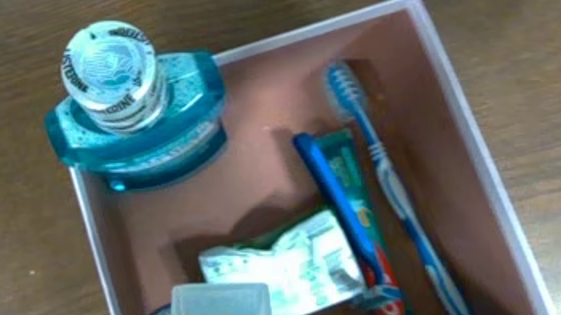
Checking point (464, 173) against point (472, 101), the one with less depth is point (464, 173).
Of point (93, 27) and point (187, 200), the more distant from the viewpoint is point (187, 200).
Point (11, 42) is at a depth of 34 cm.
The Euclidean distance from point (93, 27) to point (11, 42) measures 22 cm.
